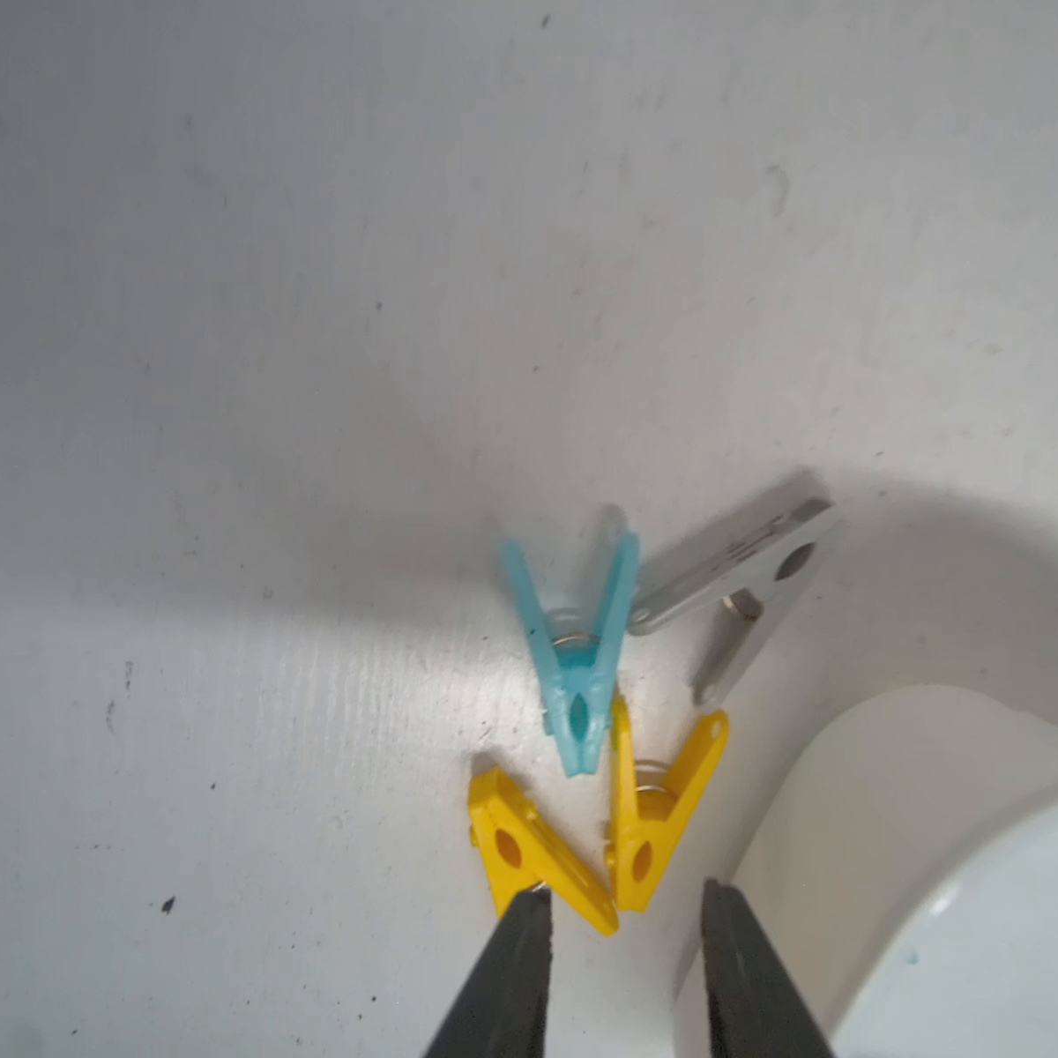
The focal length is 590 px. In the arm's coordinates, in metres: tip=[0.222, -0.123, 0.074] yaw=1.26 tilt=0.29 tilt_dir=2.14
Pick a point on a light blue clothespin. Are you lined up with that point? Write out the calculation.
Light blue clothespin: pixel (573, 663)
Where the gripper would land: (543, 725)
Gap right in the image ~ 0.007 m
Gap up in the image ~ 0.014 m
Image right, in the arm's axes = (cos(yaw), sin(yaw)) = (cos(1.26), sin(1.26)) = (0.306, 0.952)
Image up, in the arm's axes = (-sin(yaw), cos(yaw)) = (-0.952, 0.306)
Move = gap right * image right + gap up * image up = 0.007 * (0.306, 0.952) + 0.014 * (-0.952, 0.306) = (-0.011, 0.011) m
Target = tip + move = (0.222, -0.123) + (-0.011, 0.011) = (0.211, -0.112) m
Length of the move = sqrt((-0.011)**2 + 0.011**2) = 0.016 m
Lined up (within 0.02 m)? 0.016 < 0.02, so yes
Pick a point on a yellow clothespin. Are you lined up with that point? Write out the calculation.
Yellow clothespin: pixel (525, 853)
Where the gripper would land: (543, 725)
Gap right in the image ~ -0.005 m
Gap up in the image ~ -0.035 m
Image right, in the arm's axes = (cos(yaw), sin(yaw)) = (cos(1.26), sin(1.26)) = (0.306, 0.952)
Image up, in the arm's axes = (-sin(yaw), cos(yaw)) = (-0.952, 0.306)
Move = gap right * image right + gap up * image up = -0.005 * (0.306, 0.952) + (-0.035) * (-0.952, 0.306) = (0.032, -0.015) m
Target = tip + move = (0.222, -0.123) + (0.032, -0.015) = (0.254, -0.138) m
Length of the move = sqrt(0.032**2 + (-0.015)**2) = 0.035 m
Lined up (within 0.02 m)? 0.035 >= 0.02, so no
